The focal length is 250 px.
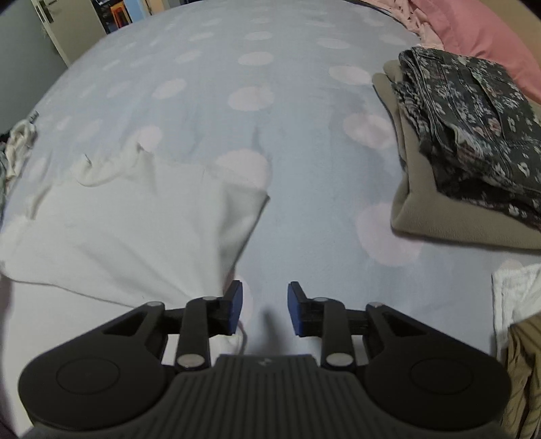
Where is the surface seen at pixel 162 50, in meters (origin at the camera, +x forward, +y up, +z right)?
(0.532, 0.496, -0.285)

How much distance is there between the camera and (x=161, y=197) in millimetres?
285

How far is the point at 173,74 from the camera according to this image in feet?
1.430

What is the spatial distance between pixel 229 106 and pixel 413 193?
0.285 metres

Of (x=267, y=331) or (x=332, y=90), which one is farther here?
(x=332, y=90)

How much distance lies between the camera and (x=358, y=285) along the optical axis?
0.213 m

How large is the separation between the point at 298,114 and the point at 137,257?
0.274 meters

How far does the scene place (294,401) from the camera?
4.4cm

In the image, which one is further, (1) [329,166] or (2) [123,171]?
(2) [123,171]

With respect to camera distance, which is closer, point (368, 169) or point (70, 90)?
point (368, 169)

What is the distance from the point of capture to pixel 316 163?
27.9 cm

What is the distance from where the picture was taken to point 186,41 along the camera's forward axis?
536 millimetres

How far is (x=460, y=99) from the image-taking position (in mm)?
192

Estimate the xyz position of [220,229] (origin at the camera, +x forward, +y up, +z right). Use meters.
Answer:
(0.256, 0.000, -0.046)

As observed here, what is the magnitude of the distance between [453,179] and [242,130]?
0.260 meters

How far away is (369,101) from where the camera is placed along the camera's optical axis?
32.3cm

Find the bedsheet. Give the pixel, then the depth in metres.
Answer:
[304,168], 0.278 metres

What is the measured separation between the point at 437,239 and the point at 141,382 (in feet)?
0.882
